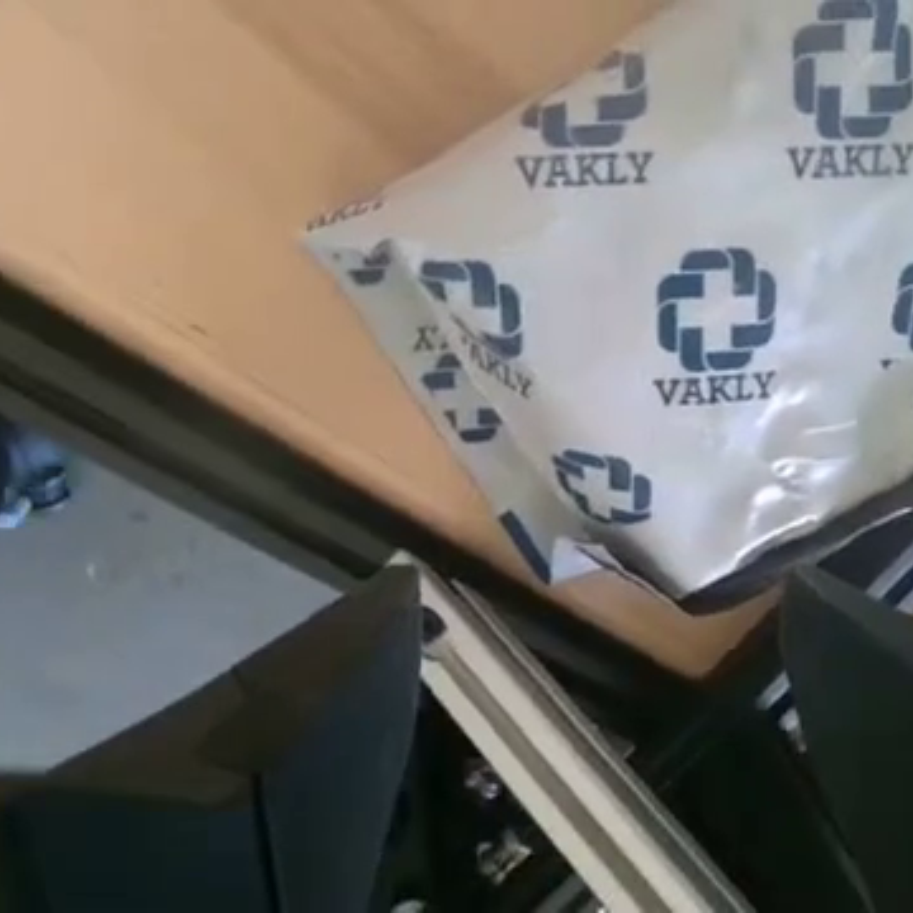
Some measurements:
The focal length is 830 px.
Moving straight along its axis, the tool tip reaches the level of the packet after 5.9 centimetres.
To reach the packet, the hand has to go right.
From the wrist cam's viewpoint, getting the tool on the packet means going up.
